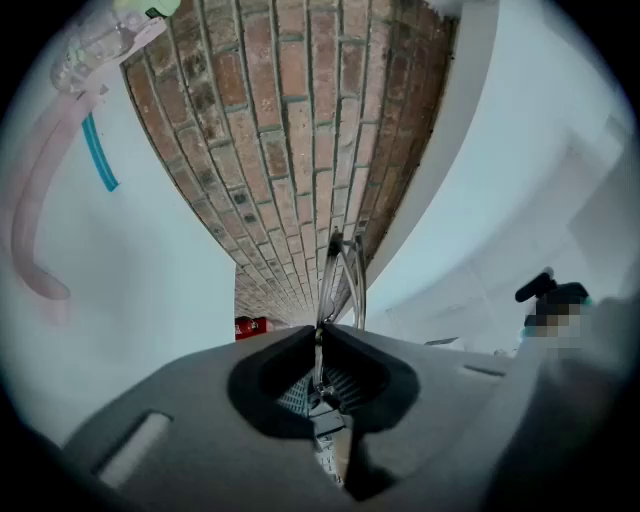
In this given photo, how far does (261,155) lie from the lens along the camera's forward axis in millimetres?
299

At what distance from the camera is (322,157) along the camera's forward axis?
1.138 feet

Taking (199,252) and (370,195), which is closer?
(199,252)

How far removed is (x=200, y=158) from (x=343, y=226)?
52.0cm

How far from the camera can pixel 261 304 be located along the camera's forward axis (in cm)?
116.1

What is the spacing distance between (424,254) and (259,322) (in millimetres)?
1598

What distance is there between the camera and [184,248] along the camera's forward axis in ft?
0.998

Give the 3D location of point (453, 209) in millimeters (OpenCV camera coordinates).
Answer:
(454, -156, 407)

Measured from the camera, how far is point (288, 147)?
30.3 cm

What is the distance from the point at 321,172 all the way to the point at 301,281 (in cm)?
72.5

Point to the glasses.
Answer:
[361, 285]

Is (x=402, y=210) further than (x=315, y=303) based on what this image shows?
No

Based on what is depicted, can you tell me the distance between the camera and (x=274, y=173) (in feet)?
1.140

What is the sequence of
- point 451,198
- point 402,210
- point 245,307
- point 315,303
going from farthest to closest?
point 315,303
point 245,307
point 402,210
point 451,198

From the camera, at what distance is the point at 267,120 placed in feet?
0.785

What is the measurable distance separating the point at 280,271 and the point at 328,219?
40.2cm

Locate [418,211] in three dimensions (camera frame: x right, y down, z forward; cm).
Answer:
(31.6, -14.2, 43.0)

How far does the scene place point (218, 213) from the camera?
387 millimetres
